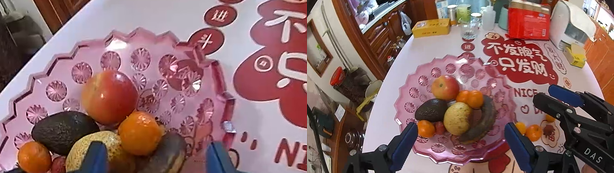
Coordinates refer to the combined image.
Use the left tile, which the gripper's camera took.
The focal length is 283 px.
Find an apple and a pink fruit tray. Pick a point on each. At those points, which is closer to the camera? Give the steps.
Apple: at (109, 97), depth ~ 31.6 cm
Pink fruit tray: at (72, 75), depth ~ 37.7 cm
Depths: 31.6 < 37.7
Closer to the camera: apple
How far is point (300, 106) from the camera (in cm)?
30.9
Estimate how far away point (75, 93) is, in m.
0.375
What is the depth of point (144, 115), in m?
0.273
